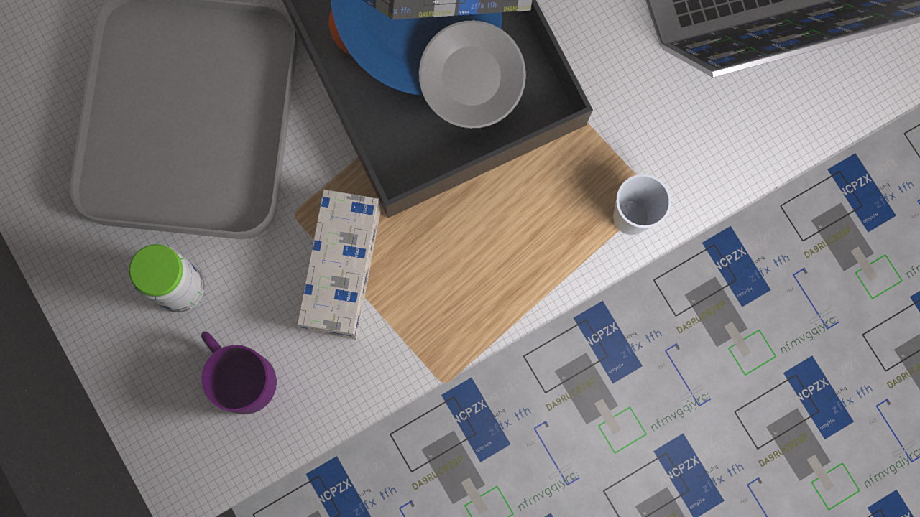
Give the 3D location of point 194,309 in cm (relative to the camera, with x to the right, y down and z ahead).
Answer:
(-35.2, 6.8, 165.6)

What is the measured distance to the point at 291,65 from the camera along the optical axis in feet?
5.52

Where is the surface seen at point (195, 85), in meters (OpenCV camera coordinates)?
(-0.361, -0.237, 1.706)

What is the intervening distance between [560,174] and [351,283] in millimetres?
330

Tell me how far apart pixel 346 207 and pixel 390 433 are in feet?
2.44

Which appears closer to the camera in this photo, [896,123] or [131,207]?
[131,207]

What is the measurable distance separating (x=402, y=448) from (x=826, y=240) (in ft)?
2.87

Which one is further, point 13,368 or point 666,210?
point 666,210

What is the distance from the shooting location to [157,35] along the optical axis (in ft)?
5.63

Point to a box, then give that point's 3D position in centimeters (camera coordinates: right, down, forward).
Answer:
[339, 264], at (-15.4, 0.8, 159.8)

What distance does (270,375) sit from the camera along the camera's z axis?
1.58 metres

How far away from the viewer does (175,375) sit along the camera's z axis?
164.1 centimetres

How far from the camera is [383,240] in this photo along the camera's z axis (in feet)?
5.50

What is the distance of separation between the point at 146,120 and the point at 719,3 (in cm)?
80.4

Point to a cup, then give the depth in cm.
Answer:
[641, 204], 168.8 cm

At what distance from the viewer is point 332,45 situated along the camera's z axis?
1.72 meters

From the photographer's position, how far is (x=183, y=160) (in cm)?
168.7

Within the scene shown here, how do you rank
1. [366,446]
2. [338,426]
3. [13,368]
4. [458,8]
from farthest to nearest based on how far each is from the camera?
[366,446] → [338,426] → [458,8] → [13,368]

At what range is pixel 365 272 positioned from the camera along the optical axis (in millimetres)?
1606
